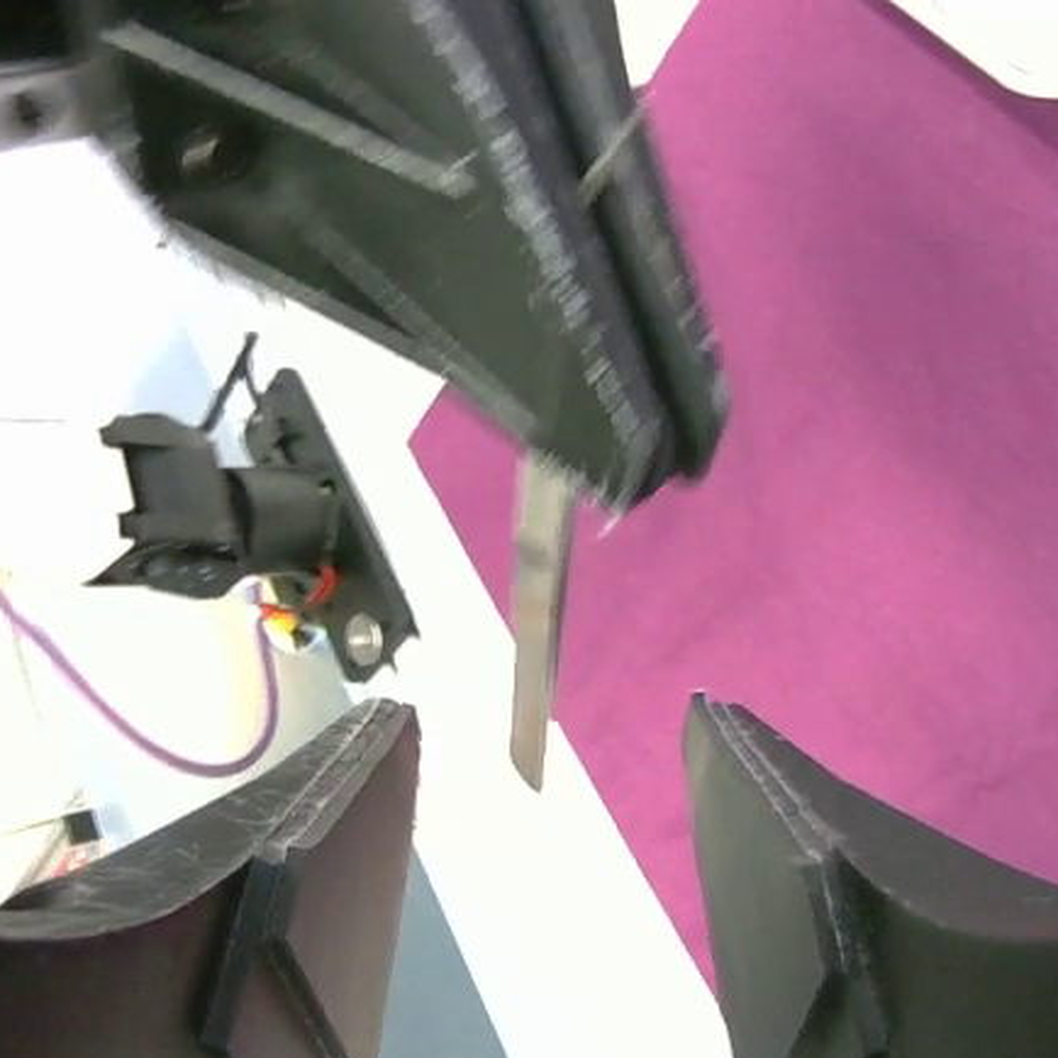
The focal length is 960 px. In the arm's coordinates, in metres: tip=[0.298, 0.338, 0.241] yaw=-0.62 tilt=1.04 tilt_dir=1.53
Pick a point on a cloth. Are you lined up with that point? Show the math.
Cloth: pixel (1005, 547)
Where the gripper would land if lowered straight down: (539, 701)
Gap right in the image ≈ -0.004 m
Gap up in the image ≈ 0.021 m
Image right, in the arm's axes = (cos(yaw), sin(yaw)) = (cos(-0.62), sin(-0.62)) = (0.814, -0.581)
Image up, in the arm's axes = (-sin(yaw), cos(yaw)) = (0.581, 0.814)
Move = gap right * image right + gap up * image up = -0.004 * (0.814, -0.581) + 0.021 * (0.581, 0.814) = (0.009, 0.019) m
New position = tip + move = (0.298, 0.338) + (0.009, 0.019) = (0.307, 0.357) m
Length of the move = sqrt(0.009^2 + 0.019^2) = 0.021 m
Lined up (within 0.02 m)? 0.021 >= 0.02, so no
